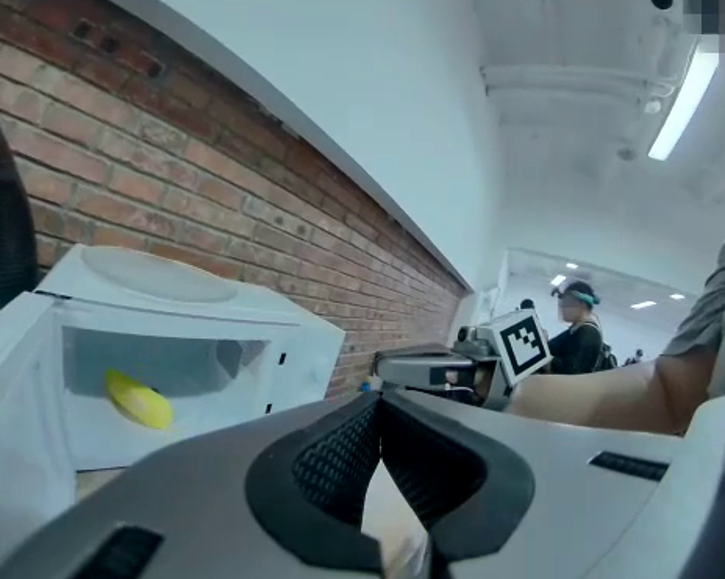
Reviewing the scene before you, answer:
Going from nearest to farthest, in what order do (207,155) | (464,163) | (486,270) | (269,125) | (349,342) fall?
(207,155)
(269,125)
(349,342)
(464,163)
(486,270)

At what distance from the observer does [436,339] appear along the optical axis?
2.29 metres

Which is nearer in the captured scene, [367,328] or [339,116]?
[339,116]

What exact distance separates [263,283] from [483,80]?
1876 millimetres

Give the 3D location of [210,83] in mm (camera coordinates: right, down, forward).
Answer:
(-337, -440, 357)

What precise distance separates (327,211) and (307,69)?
0.42 metres

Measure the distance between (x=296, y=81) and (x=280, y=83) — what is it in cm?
4.1

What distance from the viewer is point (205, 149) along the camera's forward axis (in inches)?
16.38

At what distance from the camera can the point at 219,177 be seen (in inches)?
18.27

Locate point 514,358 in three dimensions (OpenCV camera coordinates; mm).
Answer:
(159, 74, 217)

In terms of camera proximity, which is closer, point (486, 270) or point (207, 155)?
point (207, 155)

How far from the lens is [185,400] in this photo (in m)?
0.36

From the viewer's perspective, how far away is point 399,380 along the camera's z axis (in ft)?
0.75

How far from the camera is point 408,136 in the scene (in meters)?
0.74

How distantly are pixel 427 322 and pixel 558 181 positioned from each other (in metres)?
2.39

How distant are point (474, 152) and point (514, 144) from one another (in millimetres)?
1218

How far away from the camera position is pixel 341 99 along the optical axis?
0.48 m

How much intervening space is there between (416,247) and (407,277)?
180 mm

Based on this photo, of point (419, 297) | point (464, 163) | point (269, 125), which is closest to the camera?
point (269, 125)

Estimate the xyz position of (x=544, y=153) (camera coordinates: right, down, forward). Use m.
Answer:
(1.924, -1.437, 1.877)

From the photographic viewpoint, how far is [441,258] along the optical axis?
1.45 m

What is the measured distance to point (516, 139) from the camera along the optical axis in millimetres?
1871

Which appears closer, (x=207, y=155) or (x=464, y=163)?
(x=207, y=155)
